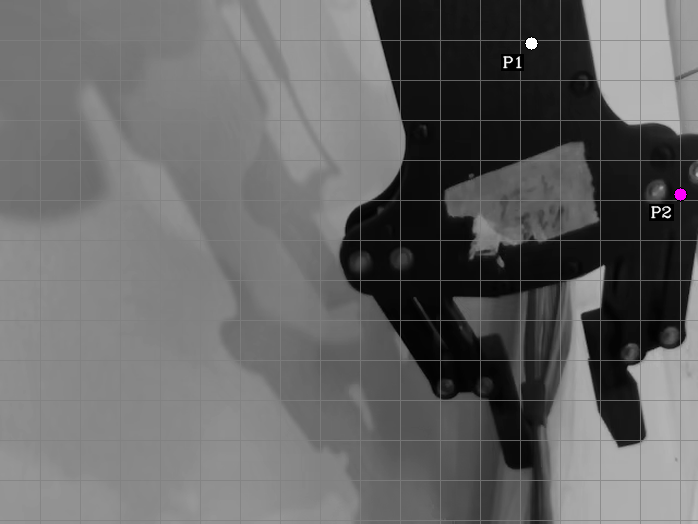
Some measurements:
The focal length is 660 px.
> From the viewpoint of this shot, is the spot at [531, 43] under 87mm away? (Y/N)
N.
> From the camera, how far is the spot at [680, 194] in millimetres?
Around 171mm.
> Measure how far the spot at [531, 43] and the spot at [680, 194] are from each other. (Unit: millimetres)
Around 56mm.
